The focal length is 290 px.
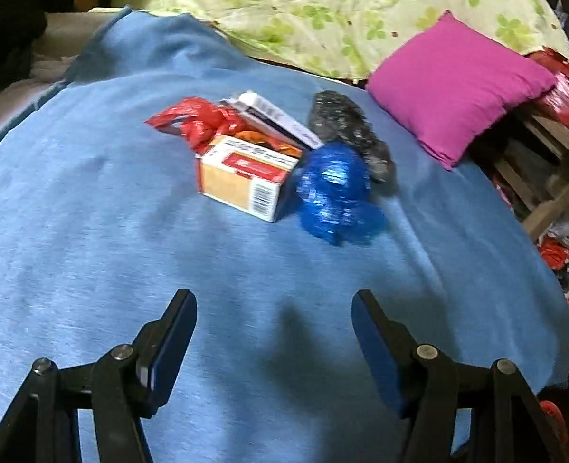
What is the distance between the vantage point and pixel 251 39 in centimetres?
68.2

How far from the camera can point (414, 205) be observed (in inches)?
14.10

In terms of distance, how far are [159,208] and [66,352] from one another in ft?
0.468

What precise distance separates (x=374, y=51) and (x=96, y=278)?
99.1 cm

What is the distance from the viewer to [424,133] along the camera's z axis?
53.4 centimetres

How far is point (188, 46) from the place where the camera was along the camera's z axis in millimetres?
473

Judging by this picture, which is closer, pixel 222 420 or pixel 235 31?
pixel 222 420

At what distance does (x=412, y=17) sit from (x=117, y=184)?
92.1cm

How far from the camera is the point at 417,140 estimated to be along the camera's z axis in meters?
0.560

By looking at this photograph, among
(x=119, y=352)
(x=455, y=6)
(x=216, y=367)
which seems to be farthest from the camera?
(x=455, y=6)

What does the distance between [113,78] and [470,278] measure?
2.021ft

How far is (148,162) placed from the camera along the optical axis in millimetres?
267

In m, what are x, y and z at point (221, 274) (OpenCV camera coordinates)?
(-0.047, 0.032, 0.214)

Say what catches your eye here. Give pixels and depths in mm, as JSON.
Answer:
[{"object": "pink pillow", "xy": [458, 86], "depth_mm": 474}]

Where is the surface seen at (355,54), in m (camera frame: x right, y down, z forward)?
(0.236, -0.566, 0.798)

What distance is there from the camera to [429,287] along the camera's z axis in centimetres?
26.3

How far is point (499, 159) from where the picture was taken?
2.475 feet

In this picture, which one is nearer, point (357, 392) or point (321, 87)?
point (357, 392)
